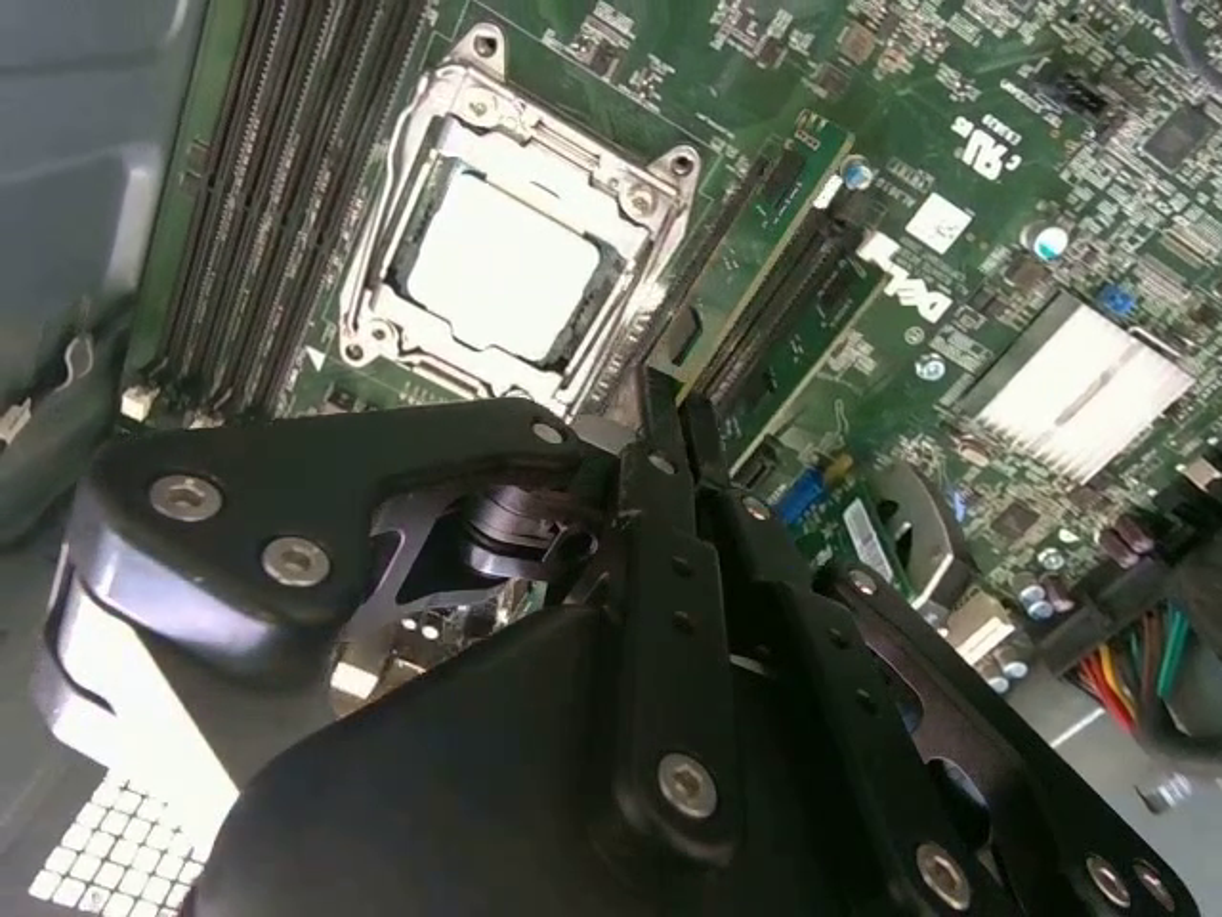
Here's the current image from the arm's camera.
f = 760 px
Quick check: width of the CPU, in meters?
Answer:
About 0.044 m
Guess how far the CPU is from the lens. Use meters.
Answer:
About 0.203 m
